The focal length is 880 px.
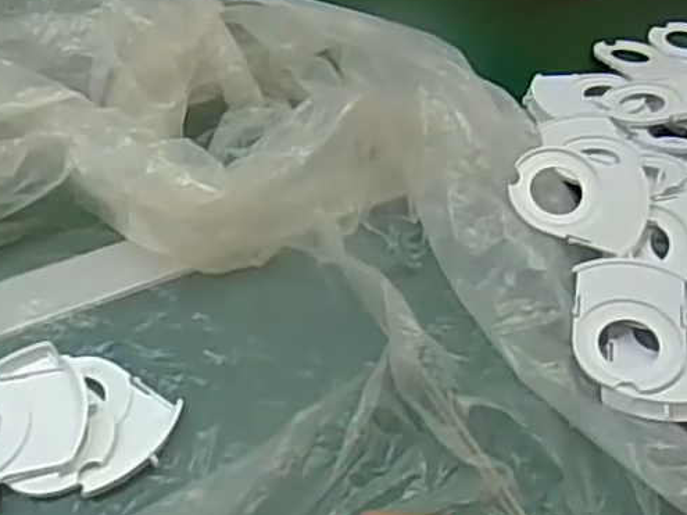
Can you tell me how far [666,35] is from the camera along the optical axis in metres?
0.66

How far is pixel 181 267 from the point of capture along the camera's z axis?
0.50 meters

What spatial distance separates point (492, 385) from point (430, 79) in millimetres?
176

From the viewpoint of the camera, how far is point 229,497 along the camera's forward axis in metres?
0.40

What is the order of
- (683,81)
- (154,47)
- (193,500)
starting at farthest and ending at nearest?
1. (683,81)
2. (154,47)
3. (193,500)

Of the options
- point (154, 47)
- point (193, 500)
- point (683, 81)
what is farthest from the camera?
point (683, 81)

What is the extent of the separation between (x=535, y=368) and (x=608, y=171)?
0.13 meters

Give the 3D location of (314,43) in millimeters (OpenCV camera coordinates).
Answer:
(-19, -141, 570)

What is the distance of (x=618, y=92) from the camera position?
1.948ft

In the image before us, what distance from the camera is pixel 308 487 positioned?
1.318 feet

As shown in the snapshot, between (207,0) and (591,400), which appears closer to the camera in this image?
(591,400)

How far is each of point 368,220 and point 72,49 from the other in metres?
0.21

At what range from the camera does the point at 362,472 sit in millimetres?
411

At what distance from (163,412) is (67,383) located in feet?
0.16

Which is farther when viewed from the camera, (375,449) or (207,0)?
(207,0)

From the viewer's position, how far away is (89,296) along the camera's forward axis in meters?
0.49

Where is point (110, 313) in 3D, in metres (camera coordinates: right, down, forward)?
(-0.124, 0.029, 0.482)

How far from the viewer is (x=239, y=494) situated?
15.80 inches

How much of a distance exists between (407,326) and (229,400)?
0.10m

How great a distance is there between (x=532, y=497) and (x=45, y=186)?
0.30 metres

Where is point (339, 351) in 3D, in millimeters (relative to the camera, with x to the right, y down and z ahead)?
(-2, 48, 465)

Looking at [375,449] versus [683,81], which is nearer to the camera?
[375,449]

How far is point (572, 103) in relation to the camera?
1.940 feet
